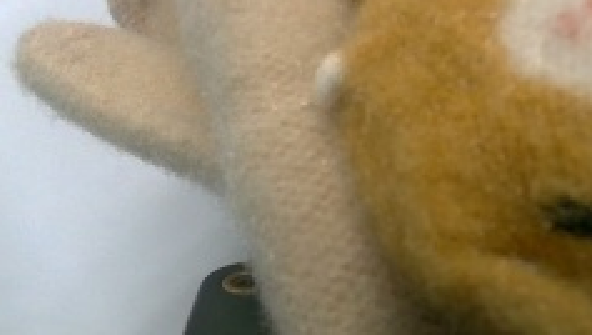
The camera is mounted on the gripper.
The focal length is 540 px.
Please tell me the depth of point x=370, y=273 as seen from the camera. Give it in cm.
6.5 cm or so.
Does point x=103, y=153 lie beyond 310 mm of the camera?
No
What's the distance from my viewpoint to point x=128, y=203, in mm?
207 mm, roughly.
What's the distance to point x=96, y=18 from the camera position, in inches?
The camera is 9.6 in from point x=96, y=18.
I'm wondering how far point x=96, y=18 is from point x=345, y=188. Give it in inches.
roughly 8.1 in
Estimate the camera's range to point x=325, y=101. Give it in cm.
About 7.1 cm.
